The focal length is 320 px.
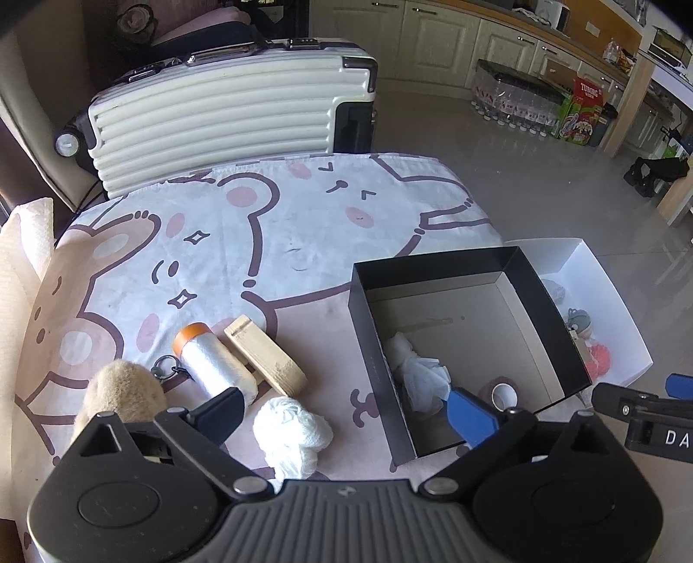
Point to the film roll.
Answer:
[212,364]

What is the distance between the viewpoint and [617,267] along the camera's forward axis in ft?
2.342

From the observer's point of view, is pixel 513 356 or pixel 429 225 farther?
pixel 429 225

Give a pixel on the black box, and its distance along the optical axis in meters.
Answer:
(438,269), 0.335 meters

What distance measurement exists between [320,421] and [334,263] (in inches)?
7.81

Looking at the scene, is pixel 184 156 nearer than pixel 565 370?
No

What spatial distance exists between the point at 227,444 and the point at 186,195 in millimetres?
380

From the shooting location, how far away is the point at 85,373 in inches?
11.35

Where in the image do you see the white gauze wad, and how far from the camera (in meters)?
(291, 438), 0.236 meters

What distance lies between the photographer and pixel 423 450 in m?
0.277

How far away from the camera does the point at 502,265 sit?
14.11 inches

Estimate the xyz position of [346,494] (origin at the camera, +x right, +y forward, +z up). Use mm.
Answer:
(0, 58, -36)

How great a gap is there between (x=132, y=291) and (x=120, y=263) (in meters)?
0.068

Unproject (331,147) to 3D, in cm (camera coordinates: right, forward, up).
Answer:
(-2.4, 50.7, 29.2)

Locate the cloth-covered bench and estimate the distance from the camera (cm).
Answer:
[269, 243], 39.7 cm

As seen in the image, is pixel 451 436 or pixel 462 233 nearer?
pixel 451 436

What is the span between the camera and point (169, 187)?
44.7cm

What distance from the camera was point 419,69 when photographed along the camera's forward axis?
1.080 meters

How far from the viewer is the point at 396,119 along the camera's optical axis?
1.012 meters

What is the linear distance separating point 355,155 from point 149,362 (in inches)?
17.41

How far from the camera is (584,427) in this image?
2.93 inches
